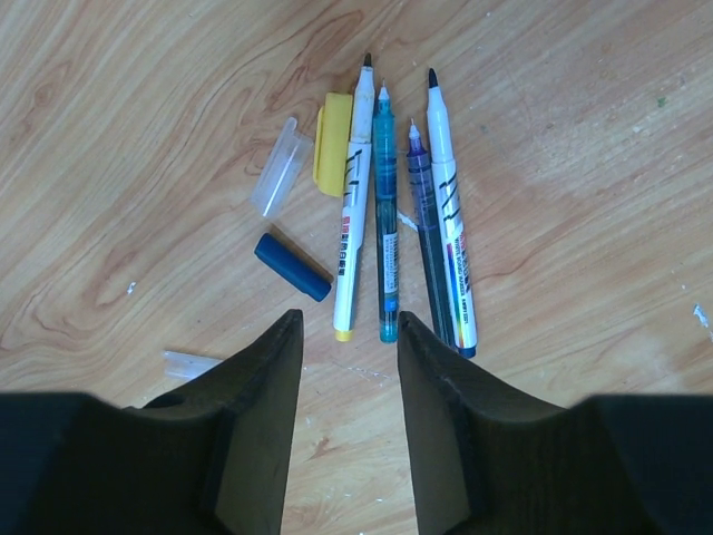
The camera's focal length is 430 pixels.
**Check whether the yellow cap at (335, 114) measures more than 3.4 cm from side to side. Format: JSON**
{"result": false}

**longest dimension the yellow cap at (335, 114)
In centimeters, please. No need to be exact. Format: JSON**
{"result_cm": 4}

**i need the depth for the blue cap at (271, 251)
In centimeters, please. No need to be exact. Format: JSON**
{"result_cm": 20}

